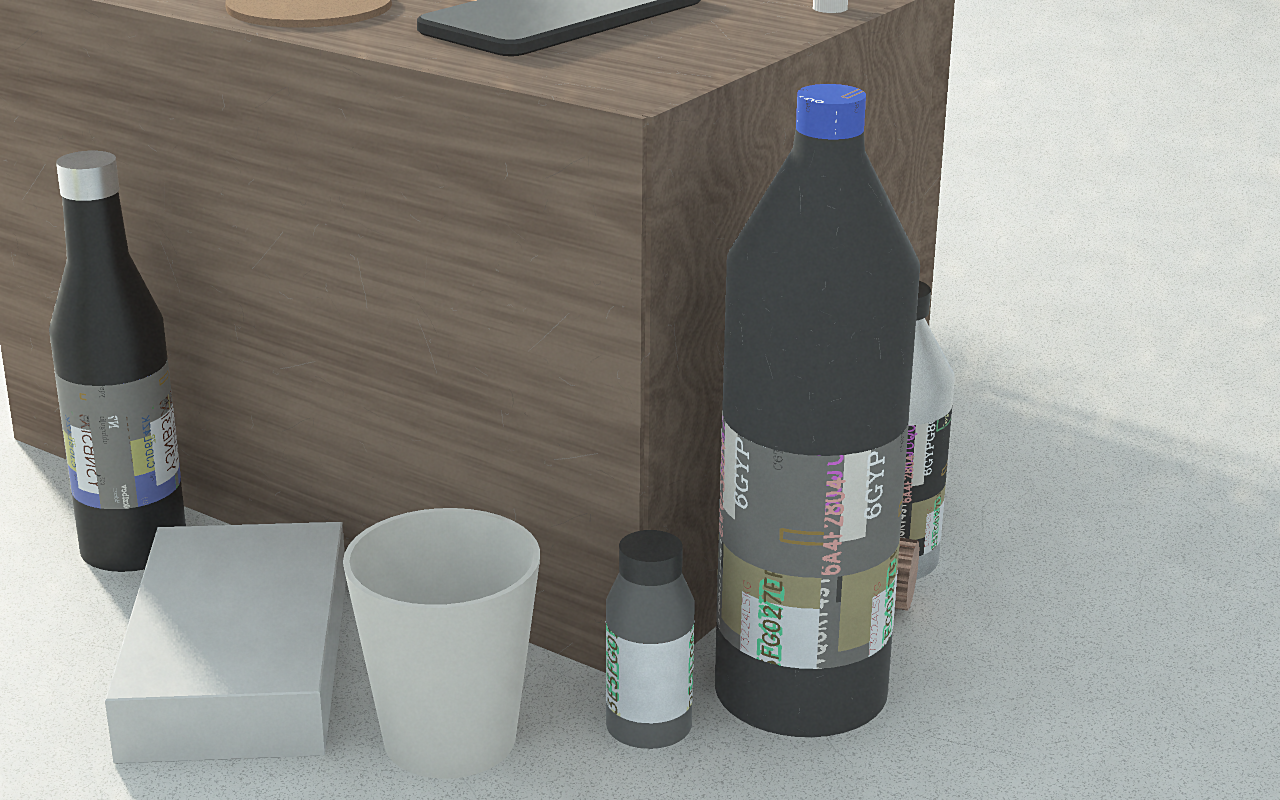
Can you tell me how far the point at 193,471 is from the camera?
1131 millimetres

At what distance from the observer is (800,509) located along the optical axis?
89.0cm

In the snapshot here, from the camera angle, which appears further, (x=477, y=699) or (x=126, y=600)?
(x=126, y=600)

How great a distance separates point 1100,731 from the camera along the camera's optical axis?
0.951 metres

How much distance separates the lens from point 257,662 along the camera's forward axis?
0.934 m

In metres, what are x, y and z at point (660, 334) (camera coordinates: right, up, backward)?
(0.010, 0.031, -0.908)

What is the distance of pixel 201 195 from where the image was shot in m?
1.039

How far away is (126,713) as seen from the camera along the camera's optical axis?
909 millimetres

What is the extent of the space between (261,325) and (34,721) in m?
0.240

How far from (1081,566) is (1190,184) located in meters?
0.683

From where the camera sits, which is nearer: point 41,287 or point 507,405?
point 507,405

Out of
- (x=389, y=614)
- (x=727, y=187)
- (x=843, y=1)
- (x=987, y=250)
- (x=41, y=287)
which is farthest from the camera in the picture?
(x=987, y=250)

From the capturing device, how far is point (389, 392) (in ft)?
3.314

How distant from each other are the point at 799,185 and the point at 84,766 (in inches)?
17.10

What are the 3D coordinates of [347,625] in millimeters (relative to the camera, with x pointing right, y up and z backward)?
(-156, -120, -1032)

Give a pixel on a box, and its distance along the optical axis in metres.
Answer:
(230,645), 0.947 metres

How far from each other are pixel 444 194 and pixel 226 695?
0.260 meters

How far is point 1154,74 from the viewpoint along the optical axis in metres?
1.974
